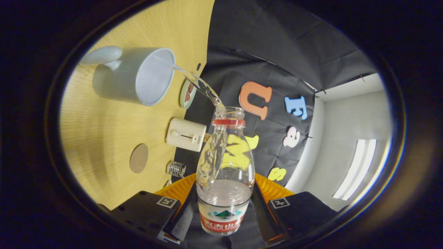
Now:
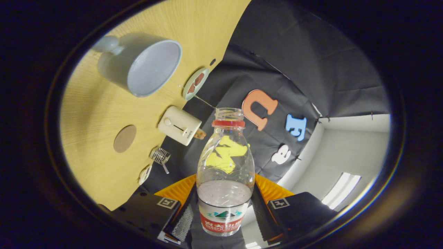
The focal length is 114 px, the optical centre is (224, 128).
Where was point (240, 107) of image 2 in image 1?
[237, 103]
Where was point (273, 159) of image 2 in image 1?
[285, 144]
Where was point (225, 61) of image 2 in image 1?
[210, 62]
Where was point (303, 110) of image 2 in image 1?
[297, 89]
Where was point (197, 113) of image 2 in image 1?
[199, 119]
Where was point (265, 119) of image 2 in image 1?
[265, 107]
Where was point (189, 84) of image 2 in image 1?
[183, 93]
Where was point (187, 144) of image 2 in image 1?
[199, 149]
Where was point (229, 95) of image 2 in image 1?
[224, 94]
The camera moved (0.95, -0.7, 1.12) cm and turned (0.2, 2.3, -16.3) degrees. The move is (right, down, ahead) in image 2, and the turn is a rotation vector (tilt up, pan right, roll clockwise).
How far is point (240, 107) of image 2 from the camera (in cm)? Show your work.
In image 1: (237, 103)
Lens distortion: too large to triangulate
Depth by eye ~ 85.4 cm
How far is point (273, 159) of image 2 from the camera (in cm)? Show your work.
In image 1: (285, 144)
Lens distortion: too large to triangulate
Depth by eye ~ 107.4 cm
